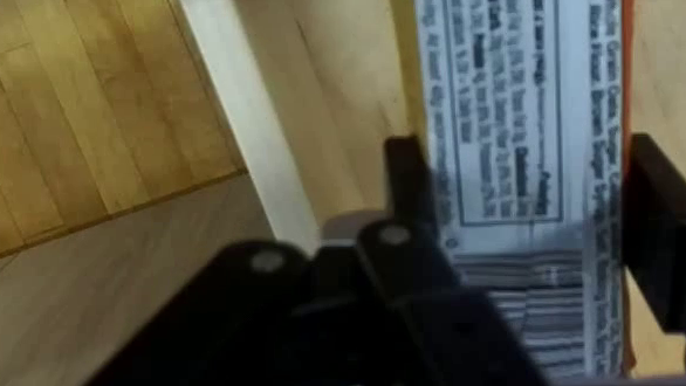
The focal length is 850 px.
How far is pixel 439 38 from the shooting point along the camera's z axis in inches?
5.56

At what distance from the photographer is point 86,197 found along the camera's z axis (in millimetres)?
1074

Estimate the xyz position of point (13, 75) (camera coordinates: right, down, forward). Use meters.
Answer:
(-0.397, -0.143, 1.031)

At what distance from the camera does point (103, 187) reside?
106.9cm

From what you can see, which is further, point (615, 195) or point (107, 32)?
point (107, 32)

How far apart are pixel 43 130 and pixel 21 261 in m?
0.173

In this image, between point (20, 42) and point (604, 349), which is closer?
point (604, 349)

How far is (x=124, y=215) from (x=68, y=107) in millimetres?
151

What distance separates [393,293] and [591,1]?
60 mm

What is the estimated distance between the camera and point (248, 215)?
0.803 m

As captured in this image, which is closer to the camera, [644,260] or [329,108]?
[644,260]

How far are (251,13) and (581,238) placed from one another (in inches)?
4.41

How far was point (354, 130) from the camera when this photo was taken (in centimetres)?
30.5

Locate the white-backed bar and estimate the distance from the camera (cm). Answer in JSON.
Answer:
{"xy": [508, 36], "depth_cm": 13.9}

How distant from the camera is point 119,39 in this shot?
1.008m

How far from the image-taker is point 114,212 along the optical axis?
1.078m

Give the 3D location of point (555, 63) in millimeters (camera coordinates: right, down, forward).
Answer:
(35, -21, 139)

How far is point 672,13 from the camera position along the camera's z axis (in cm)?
28.7
